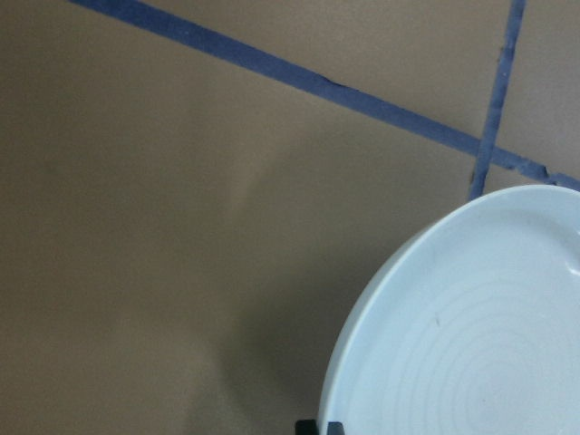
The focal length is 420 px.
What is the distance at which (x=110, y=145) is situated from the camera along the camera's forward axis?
0.161 m

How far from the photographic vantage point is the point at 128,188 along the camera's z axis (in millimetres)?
165

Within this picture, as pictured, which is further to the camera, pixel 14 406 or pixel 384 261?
pixel 384 261

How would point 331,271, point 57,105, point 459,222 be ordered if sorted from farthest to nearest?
point 331,271 > point 459,222 > point 57,105

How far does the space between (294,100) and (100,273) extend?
0.108 metres

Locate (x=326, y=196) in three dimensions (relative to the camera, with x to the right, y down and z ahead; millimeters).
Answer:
(17, -11, 196)

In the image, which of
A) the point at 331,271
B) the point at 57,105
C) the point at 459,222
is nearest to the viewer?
the point at 57,105

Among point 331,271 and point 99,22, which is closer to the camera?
point 99,22

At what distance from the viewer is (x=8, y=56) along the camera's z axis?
0.147 m

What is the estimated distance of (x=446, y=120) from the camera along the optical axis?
0.218 meters

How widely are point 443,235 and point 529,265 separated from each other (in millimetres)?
54

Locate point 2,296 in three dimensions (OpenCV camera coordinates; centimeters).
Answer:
(-10.5, 2.8, 15.2)

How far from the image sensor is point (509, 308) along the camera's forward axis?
0.198 meters

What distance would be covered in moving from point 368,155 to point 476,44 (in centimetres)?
8.8

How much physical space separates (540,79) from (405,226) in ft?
0.400

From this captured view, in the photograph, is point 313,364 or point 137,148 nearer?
point 137,148

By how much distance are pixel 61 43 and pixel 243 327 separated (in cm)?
13.2

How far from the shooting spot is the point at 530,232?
194 mm

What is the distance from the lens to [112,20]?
0.519ft

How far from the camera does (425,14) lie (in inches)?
8.21

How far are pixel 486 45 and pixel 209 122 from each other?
155mm

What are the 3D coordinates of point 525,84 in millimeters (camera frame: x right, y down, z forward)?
(132, -76, 236)

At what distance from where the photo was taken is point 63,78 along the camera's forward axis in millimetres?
154
